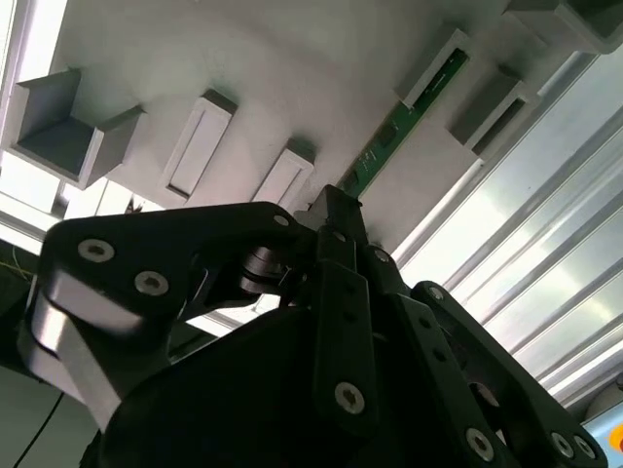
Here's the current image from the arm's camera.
Need the camera-distance difference: the spot at (602, 91) minus the spot at (227, 223).

0.089 meters.

Need the camera-distance difference: the spot at (578, 384) minus the spot at (391, 54).

0.122 meters.

Need the camera-distance difference: the spot at (316, 107) minus the spot at (138, 394).

0.134 meters.

If you stretched a string from the spot at (578, 384) straight to the spot at (316, 107), how long would it be?

0.299 meters.

how far away is the spot at (119, 326) from the camera in this shot

0.069 meters.

How far would I have to move to get from the spot at (227, 223) to the spot at (391, 54) in a straight line?

0.127 meters.

Can you measure the spot at (119, 326) to the spot at (602, 91)?

0.236 meters.

